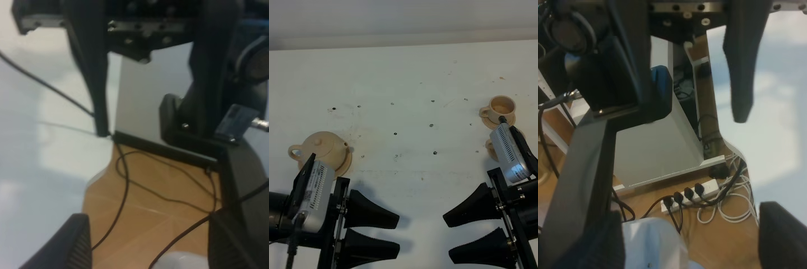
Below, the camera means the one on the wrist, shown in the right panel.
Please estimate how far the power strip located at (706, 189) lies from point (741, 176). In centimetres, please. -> 13.5 cm
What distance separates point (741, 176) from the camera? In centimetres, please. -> 123.4 cm
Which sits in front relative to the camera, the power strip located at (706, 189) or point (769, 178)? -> Point (769, 178)
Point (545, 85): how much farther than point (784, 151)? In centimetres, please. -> 60.6 cm
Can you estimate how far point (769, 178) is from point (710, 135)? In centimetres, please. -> 102.7 cm
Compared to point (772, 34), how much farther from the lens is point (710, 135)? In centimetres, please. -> 79.9 cm
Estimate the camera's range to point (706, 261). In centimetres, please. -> 105.9 cm
